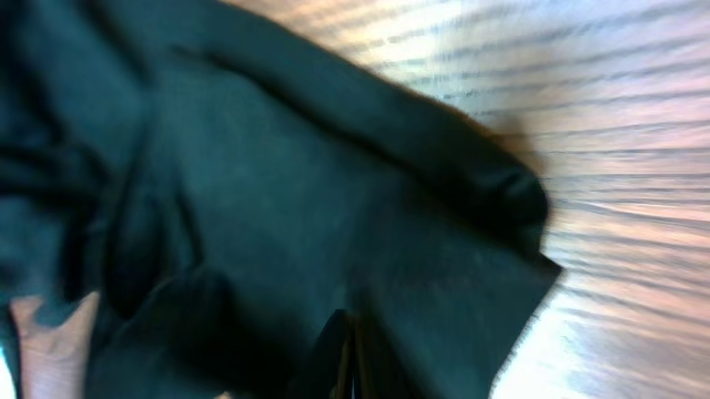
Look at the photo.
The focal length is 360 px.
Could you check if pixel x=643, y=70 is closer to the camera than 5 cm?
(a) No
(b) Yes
(a) No

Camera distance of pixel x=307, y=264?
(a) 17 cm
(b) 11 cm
(a) 17 cm

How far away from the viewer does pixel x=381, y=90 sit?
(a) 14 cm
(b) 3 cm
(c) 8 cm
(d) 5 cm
(a) 14 cm

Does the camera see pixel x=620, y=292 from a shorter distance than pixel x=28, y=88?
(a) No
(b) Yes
(b) Yes

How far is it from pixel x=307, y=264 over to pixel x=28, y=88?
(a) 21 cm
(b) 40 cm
(a) 21 cm

